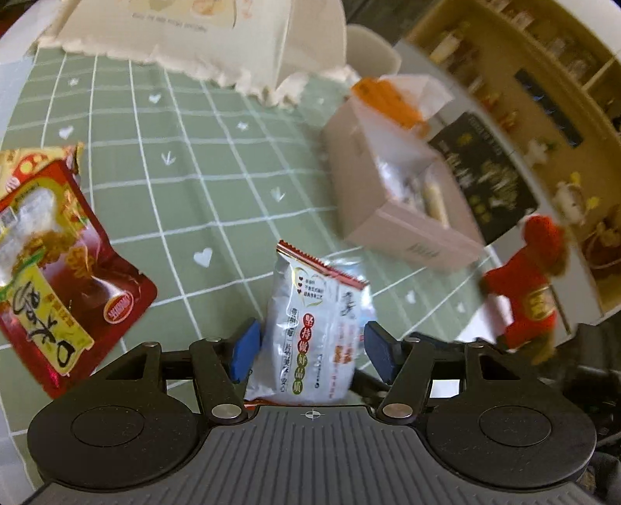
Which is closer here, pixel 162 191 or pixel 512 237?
pixel 162 191

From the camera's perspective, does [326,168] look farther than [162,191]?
Yes

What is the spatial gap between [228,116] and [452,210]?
1.102ft

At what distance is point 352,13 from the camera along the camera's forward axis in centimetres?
132.3

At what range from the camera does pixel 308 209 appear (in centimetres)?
28.4

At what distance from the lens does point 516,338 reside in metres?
0.361

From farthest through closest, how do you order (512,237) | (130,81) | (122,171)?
(512,237) > (130,81) > (122,171)

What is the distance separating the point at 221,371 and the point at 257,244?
160mm

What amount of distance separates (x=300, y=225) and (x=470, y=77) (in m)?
1.531

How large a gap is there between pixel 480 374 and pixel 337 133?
0.336 m

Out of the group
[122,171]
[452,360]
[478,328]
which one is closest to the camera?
[452,360]

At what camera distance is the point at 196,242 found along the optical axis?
7.89 inches

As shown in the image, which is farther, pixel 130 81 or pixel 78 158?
pixel 130 81

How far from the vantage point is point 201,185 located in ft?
0.748

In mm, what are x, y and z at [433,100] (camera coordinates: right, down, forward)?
(230, -295, 457)

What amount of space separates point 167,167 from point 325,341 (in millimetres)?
188

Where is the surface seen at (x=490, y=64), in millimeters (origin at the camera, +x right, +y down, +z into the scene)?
(951, -1025, 1073)

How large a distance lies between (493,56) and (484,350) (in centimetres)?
173.1

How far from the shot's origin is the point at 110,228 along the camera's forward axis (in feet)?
0.540

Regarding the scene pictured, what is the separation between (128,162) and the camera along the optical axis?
196 mm

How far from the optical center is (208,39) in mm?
295

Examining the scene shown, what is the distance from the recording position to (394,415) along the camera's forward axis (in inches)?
2.30

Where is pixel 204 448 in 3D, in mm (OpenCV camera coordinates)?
(-22, 39, 47)
